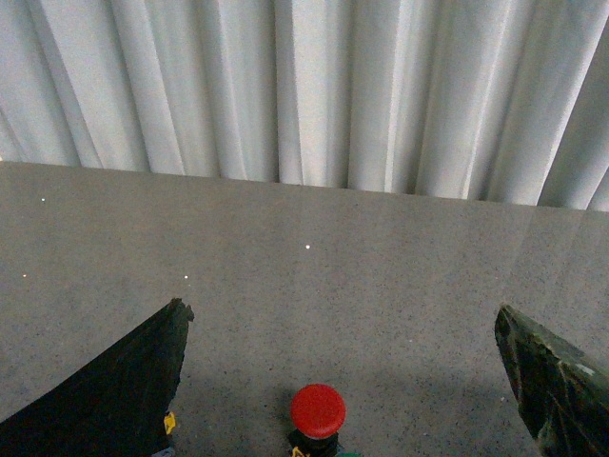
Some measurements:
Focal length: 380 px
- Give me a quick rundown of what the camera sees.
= A mostly bare grey surface runs back to a pale curtain. Dark gripper fingers come in at the left and right edges. Between them at the bottom is a round red-topped object, with bits of yellow, green and black partly cut off by the frame.
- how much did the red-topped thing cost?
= can't tell from a photo
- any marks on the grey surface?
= Yes, it has a few small light specks scattered across it.
- In the gripper's frame of reference, is the point near (318, 411) up or down from the jaws' axis, and how much, in cm?
= down: 16.2
